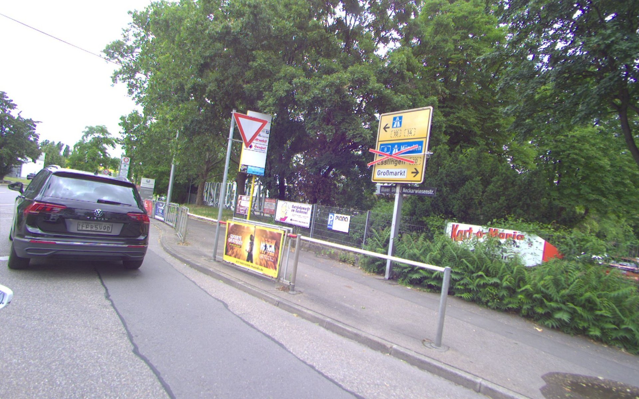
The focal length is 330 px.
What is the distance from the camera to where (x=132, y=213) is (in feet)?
17.5

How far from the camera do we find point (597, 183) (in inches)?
1045

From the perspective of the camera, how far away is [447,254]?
746 cm

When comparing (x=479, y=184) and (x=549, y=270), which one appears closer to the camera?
(x=549, y=270)

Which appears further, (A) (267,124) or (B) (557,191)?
(B) (557,191)

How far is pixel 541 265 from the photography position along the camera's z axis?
20.3ft

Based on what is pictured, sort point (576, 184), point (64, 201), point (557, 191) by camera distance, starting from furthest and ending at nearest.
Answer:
point (557, 191)
point (576, 184)
point (64, 201)

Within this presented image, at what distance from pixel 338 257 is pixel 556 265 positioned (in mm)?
5526

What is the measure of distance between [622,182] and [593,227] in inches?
1048

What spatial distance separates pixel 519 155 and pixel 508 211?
38.7 feet

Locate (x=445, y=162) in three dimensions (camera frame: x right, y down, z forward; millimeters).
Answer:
(3382, -1214, 8938)

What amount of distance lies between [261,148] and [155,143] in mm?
18772

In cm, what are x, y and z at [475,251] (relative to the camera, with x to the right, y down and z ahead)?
(342, 91, 727)

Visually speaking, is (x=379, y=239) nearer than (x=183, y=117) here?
Yes

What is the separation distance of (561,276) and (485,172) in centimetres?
373

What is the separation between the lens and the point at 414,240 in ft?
28.9

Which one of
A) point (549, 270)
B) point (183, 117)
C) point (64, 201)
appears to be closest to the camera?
point (64, 201)

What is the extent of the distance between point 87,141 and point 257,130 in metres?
73.4

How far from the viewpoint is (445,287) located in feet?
23.5

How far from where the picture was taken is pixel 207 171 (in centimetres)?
3367

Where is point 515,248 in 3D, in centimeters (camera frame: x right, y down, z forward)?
(396, 80, 670)

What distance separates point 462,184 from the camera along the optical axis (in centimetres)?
826

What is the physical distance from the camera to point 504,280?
20.7 feet
